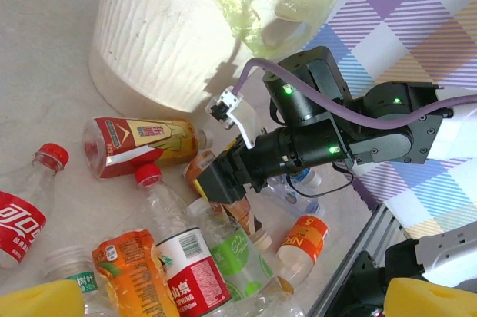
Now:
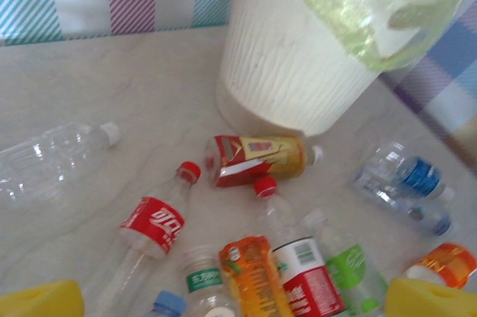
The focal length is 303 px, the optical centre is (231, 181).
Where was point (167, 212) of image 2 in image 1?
[19, 209]
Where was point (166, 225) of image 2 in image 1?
[18, 225]
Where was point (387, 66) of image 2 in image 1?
[272, 54]
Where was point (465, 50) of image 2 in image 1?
[331, 51]
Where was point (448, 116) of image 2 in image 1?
hidden
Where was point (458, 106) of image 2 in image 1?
hidden
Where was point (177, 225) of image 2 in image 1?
[34, 224]
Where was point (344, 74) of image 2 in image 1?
[232, 57]
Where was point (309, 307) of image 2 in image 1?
[195, 301]
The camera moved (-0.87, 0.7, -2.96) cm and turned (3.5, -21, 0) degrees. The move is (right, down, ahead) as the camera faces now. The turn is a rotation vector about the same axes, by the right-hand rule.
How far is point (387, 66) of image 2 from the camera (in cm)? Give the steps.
Same point in image 1: (272, 54)
Lens distortion: small
Without the rotation = (272, 54) rotated by (-3.5, 21, 0) degrees = (394, 61)
Parallax in x = 394 - 387 = 7 px, too small to triangulate
Depth by eye ≈ 34.7 cm
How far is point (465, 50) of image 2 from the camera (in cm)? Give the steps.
Same point in image 1: (331, 51)
Lens distortion: small
Without the rotation = (331, 51) rotated by (-3.5, 21, 0) degrees = (473, 47)
Parallax in x = 473 - 465 = 8 px, too small to triangulate
Depth by eye ≈ 63.9 cm
